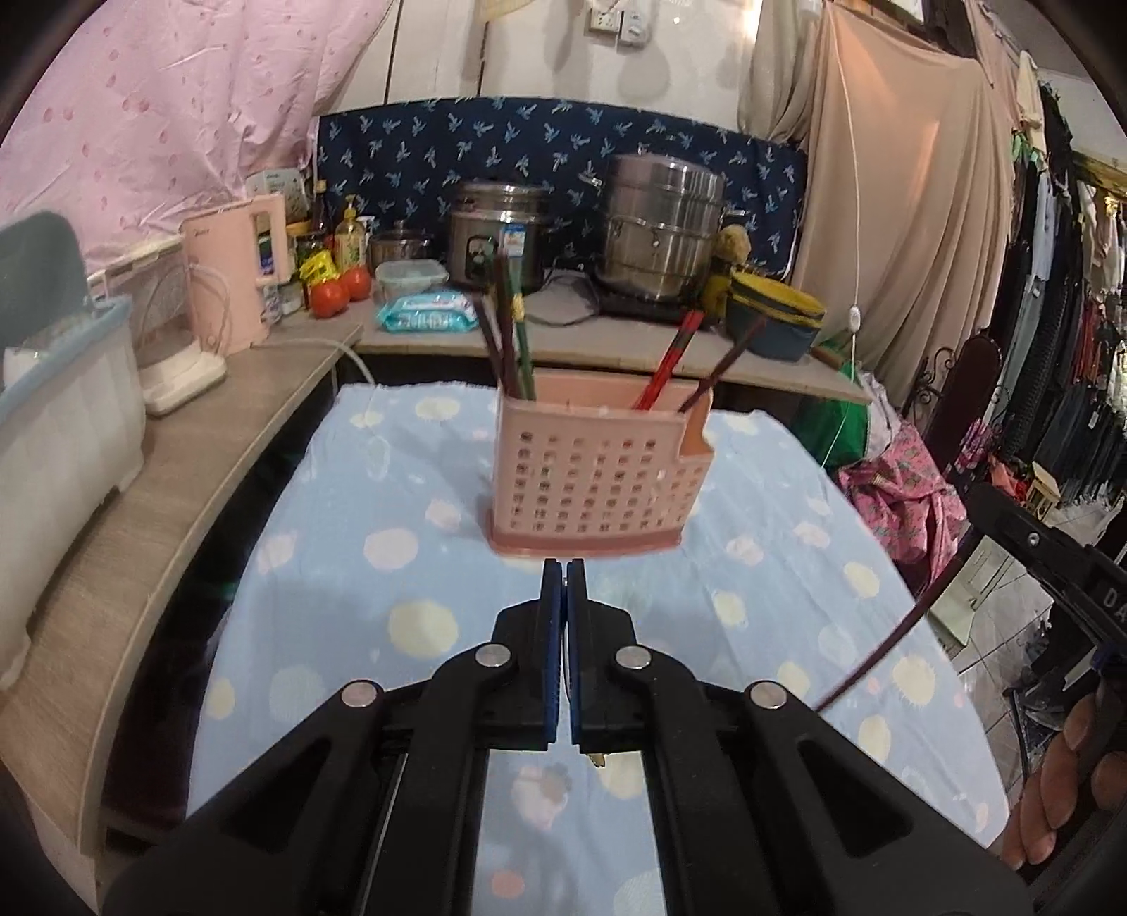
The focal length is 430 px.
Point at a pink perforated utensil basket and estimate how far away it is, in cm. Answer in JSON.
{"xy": [592, 475], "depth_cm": 33.8}
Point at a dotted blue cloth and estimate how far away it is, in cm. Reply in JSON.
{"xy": [373, 573], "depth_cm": 32.7}
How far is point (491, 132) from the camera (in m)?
0.92
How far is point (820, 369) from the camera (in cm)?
89.1
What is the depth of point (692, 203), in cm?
76.3
